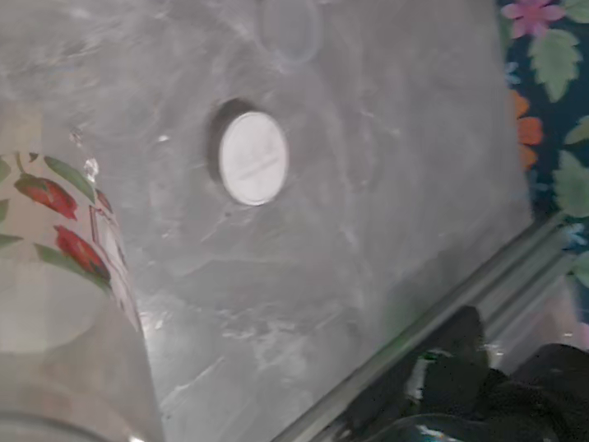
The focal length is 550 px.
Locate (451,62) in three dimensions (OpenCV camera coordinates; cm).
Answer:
(15.2, -15.5, 60.4)

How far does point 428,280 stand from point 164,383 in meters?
0.302

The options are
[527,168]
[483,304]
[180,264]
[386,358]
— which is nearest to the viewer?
[180,264]

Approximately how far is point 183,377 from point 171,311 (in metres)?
0.044

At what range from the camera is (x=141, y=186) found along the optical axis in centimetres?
34.8

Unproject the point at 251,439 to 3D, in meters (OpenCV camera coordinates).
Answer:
(-0.037, 0.151, 0.425)

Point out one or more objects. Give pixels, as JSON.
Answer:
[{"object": "red-flowered white label", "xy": [17, 214]}]

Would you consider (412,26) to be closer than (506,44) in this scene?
Yes

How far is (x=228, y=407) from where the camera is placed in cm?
40.8

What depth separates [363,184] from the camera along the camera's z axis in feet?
1.665

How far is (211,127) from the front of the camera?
388mm

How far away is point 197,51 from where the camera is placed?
37.6 cm

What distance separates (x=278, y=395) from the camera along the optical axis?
44.4 cm

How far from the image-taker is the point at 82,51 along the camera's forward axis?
315mm

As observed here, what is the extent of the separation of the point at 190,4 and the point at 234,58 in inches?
1.98

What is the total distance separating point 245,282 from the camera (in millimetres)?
416

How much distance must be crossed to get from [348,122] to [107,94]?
229mm

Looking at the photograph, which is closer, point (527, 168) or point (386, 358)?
point (386, 358)
